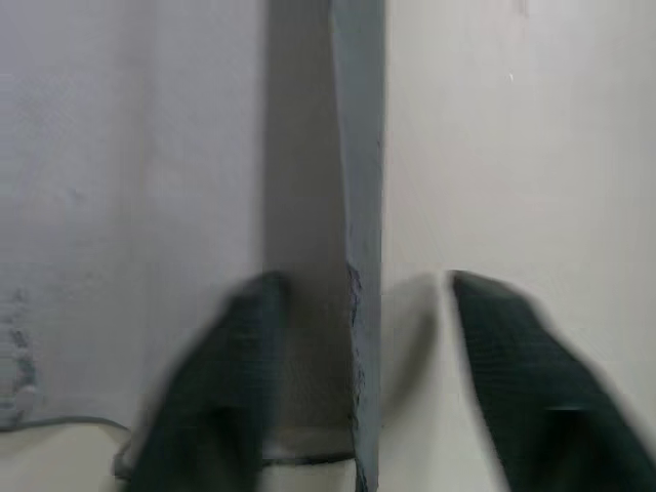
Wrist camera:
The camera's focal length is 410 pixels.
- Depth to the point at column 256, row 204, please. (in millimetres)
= 109
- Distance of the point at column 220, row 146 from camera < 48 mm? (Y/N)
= N.
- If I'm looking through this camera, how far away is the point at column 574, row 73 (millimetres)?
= 113
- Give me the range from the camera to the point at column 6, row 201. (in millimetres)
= 109
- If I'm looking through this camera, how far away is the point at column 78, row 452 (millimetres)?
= 105
